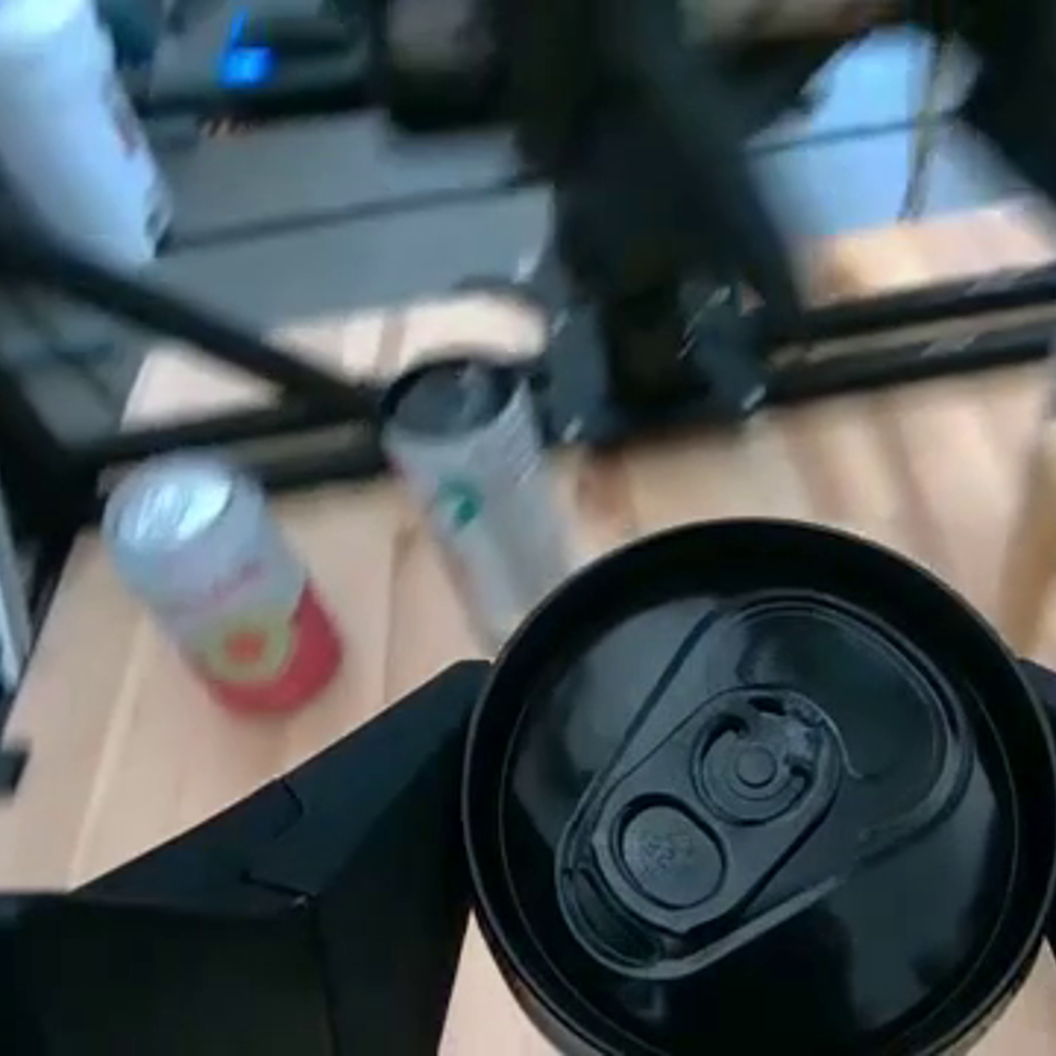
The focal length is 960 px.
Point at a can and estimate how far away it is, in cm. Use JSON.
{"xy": [212, 570], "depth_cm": 39.2}
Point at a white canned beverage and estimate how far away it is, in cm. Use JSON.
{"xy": [459, 406], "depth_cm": 37.0}
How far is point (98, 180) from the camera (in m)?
2.344
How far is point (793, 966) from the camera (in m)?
0.078
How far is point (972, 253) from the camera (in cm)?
66.9
